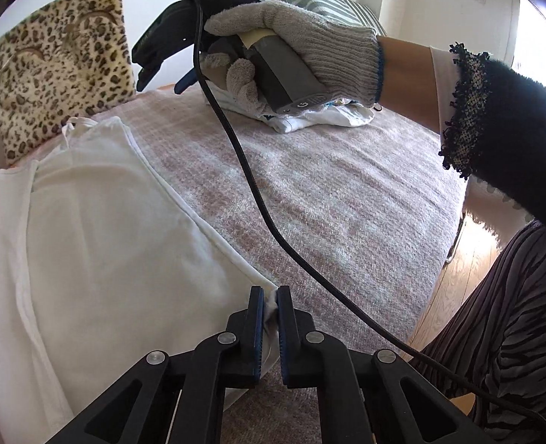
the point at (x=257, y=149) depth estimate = 0.238 m
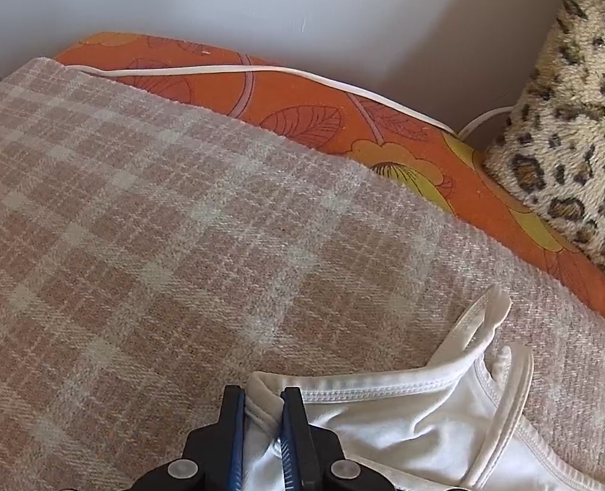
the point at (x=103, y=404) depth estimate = 0.109 m
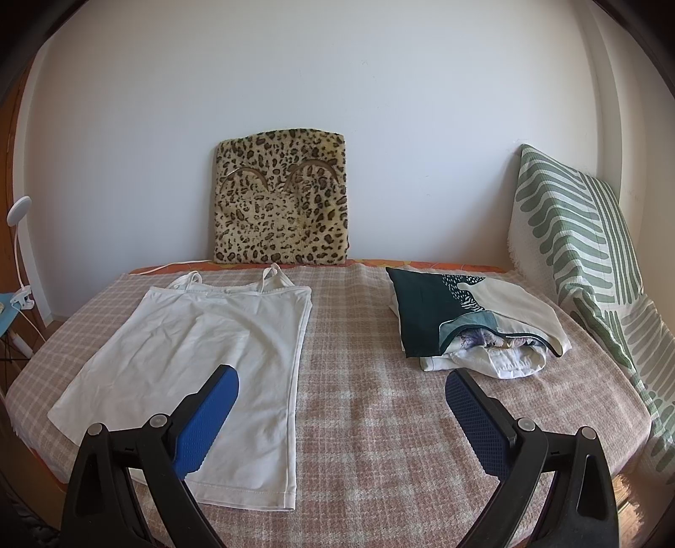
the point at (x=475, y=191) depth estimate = 0.662 m
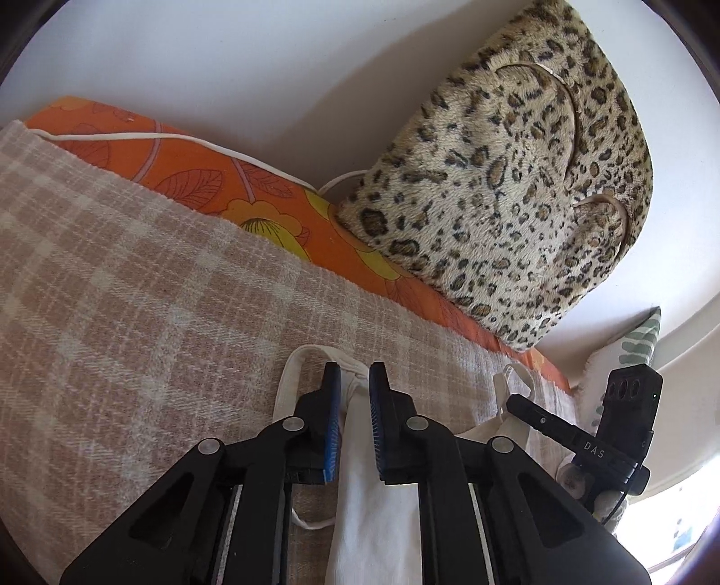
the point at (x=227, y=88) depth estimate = 0.195 m
